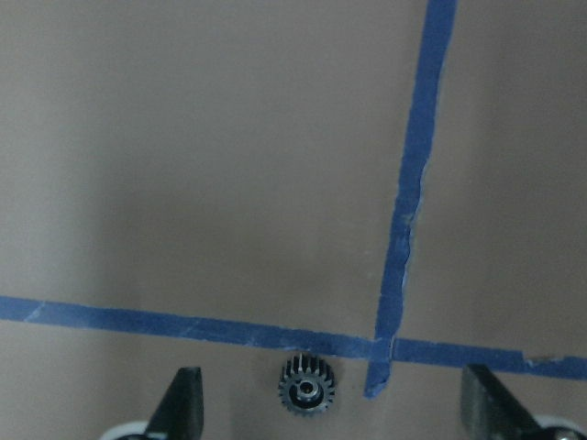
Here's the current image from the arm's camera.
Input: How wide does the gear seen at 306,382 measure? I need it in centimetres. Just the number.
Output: 2.2
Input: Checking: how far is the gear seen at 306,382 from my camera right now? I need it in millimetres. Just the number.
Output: 167
